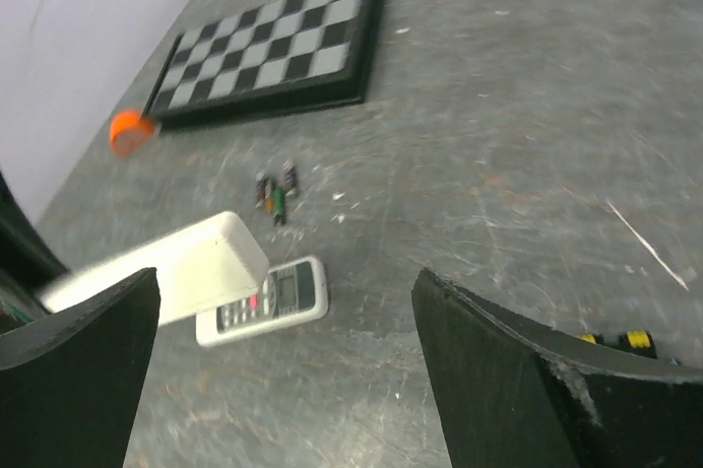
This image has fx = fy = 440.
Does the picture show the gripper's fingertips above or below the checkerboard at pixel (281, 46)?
The gripper's fingertips appear below the checkerboard at pixel (281, 46) in the picture.

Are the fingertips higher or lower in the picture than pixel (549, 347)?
The fingertips are higher in the picture.

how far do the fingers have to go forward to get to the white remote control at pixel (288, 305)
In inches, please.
4.0 inches along the approach axis.

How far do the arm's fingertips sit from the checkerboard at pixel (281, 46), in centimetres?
41.6 centimetres from the fingertips.

